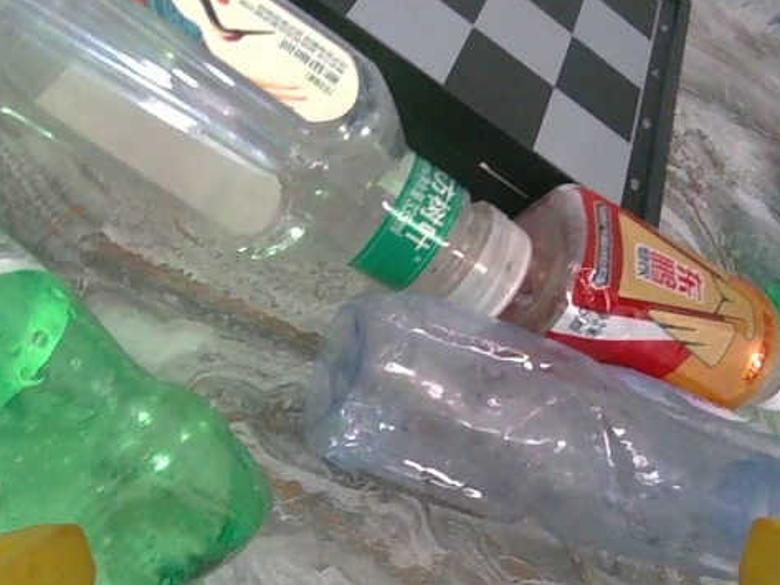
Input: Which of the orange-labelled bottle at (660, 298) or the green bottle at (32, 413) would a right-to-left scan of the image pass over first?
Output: the orange-labelled bottle
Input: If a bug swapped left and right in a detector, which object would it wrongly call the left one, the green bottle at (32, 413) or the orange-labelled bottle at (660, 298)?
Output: the orange-labelled bottle
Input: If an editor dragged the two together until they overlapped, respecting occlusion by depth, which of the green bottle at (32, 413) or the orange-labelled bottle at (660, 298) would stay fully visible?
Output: the green bottle
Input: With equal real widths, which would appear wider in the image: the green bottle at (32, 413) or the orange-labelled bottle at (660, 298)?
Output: the green bottle
